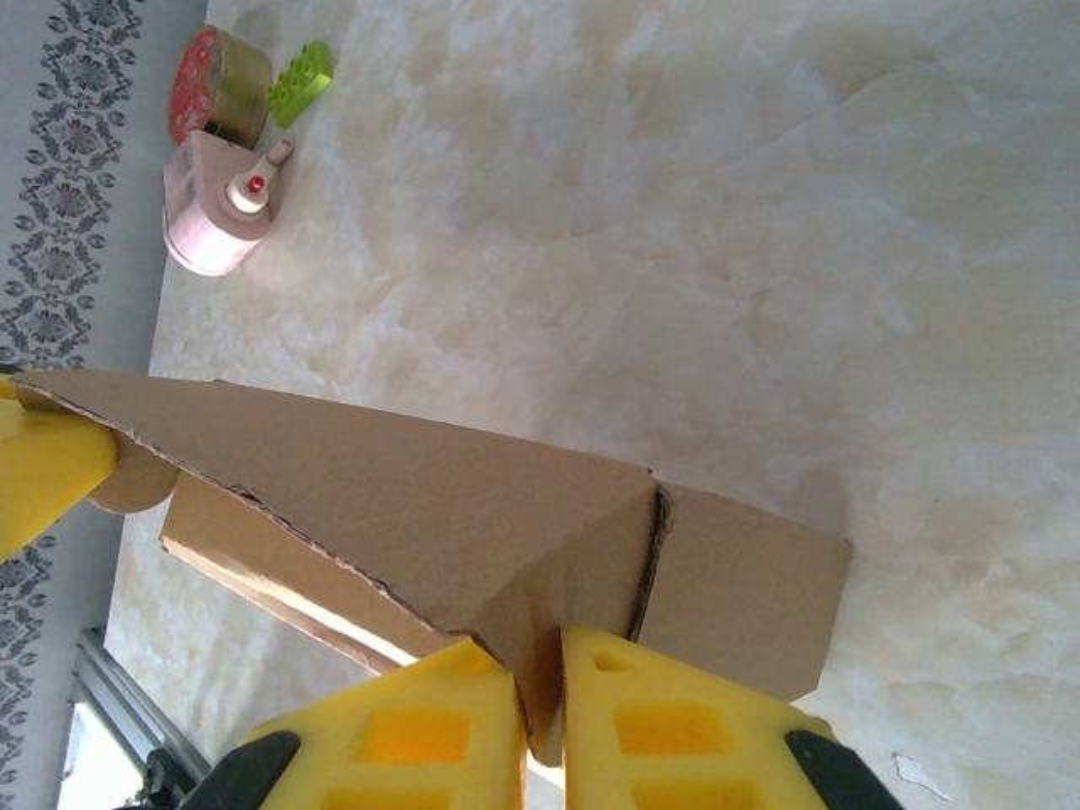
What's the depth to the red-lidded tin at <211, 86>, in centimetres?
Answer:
About 50.1 centimetres.
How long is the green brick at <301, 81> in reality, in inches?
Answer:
About 2.7 inches.
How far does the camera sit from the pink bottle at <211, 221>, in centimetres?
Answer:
About 46.2 centimetres.
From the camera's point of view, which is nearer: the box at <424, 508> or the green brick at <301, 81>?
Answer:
The box.
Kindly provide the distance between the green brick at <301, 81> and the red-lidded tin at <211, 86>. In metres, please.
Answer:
About 0.087 metres.
